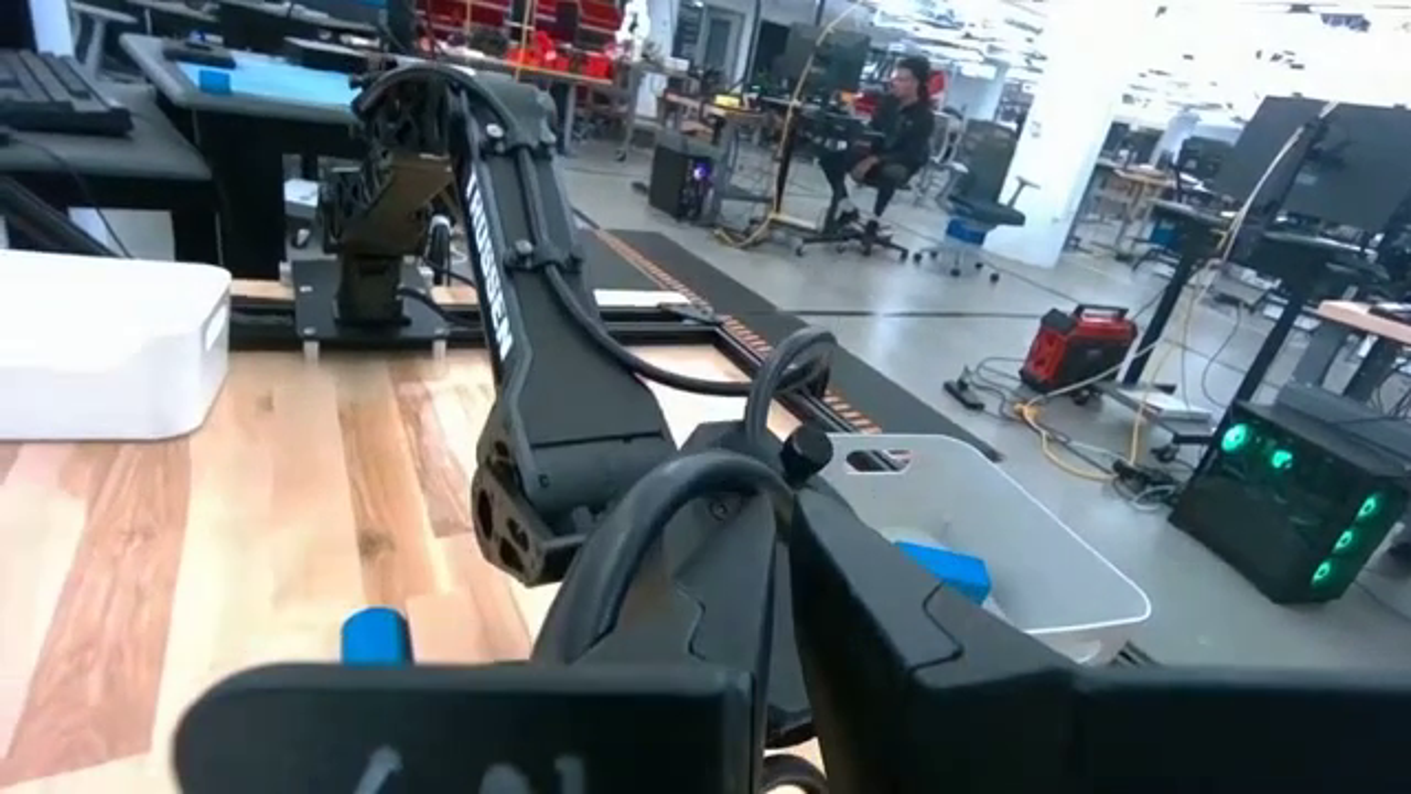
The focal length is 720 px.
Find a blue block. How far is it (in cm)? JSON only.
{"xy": [375, 629], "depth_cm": 34.0}
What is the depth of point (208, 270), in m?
0.539
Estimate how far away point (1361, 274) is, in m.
2.622
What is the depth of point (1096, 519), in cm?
251.4
